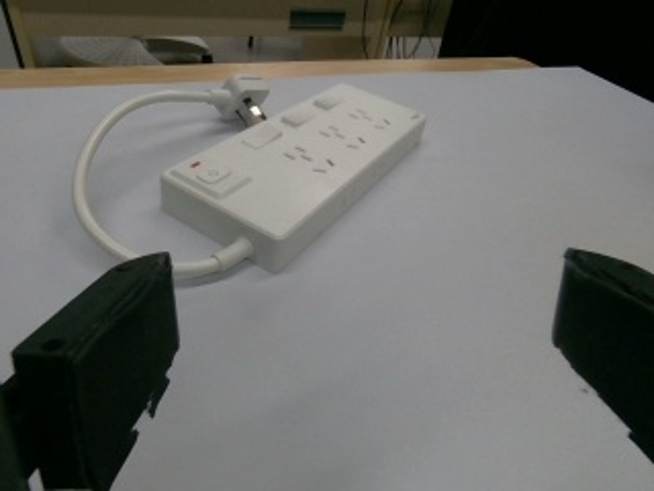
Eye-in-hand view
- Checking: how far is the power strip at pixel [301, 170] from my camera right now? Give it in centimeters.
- The power strip at pixel [301, 170] has a depth from the camera of 27.7 centimeters.
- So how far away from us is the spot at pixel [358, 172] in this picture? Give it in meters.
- The camera is separated from the spot at pixel [358, 172] by 0.287 meters.
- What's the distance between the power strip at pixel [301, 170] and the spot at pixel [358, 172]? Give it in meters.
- Going straight from the power strip at pixel [301, 170] to the spot at pixel [358, 172] covers 0.038 meters.
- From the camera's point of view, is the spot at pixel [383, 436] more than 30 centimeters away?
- no
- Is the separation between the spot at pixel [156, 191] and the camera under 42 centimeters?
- yes
